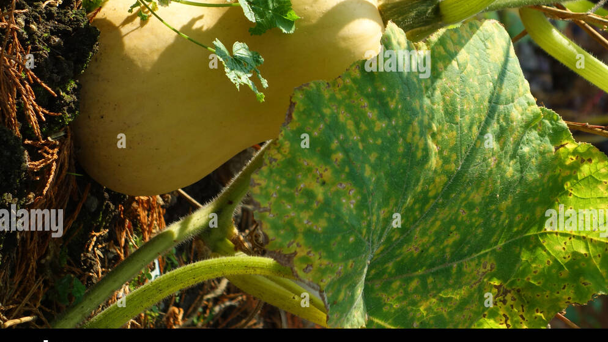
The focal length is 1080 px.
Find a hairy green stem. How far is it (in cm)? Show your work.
Position in the image: (166, 245)
Edges: (55, 327), (264, 155)
Size in pixels = √((264 − 55)² + (327 − 155)²) = 271 px
Actual size ≈ 15.8 cm
Distance from the camera = focal length × actual size / size in pixels = 1080 × 15.8 / 271 = 63.0 cm
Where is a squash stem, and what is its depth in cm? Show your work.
Position in the image: (205, 274)
Edges: (86, 324), (291, 274)
Size in pixels = √((291 − 86)² + (324 − 274)²) = 211 px
Actual size ≈ 11.9 cm
Distance from the camera = focal length × actual size / size in pixels = 1080 × 11.9 / 211 = 60.9 cm
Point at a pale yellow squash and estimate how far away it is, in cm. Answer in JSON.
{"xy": [197, 95], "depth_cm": 63.6}
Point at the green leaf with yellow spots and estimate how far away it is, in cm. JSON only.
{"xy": [446, 193], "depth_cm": 61.3}
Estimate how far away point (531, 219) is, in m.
0.652
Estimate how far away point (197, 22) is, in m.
0.637
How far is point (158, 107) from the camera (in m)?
0.632
